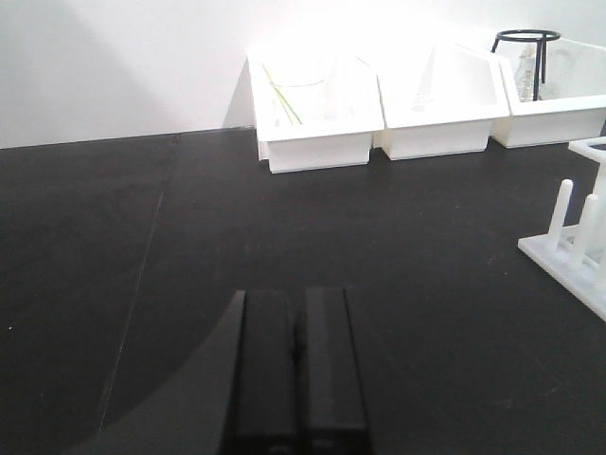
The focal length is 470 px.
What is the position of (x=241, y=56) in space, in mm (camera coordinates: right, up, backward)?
(-79, 239, -740)

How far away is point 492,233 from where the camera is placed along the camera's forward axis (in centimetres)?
45.2

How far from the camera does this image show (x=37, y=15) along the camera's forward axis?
68.0cm

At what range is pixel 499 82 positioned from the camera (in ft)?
1.946

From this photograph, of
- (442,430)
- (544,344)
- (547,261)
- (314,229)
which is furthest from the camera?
(314,229)

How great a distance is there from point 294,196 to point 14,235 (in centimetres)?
30.8

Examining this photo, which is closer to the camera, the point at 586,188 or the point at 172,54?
the point at 586,188

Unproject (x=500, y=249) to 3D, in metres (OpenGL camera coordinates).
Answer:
(0.191, -0.039, -0.428)

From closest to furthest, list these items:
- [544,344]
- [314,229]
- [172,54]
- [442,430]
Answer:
1. [442,430]
2. [544,344]
3. [314,229]
4. [172,54]

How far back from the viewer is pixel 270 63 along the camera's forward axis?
742 mm

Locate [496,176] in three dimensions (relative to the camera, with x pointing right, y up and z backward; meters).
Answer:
(0.245, 0.036, -0.560)

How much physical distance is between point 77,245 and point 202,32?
39.6cm

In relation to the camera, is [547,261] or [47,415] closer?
[47,415]

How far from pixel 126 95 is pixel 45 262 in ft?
1.226

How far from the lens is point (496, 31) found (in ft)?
2.532

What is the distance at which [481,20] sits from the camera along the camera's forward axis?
76.0 centimetres

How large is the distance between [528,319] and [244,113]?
21.98 inches

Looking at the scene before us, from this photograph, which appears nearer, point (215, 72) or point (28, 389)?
point (28, 389)

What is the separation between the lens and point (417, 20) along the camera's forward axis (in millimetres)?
747

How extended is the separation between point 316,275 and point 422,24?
1.724 feet

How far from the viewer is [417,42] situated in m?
0.760

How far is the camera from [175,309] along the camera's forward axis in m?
0.383

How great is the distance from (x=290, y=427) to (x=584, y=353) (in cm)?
32.1
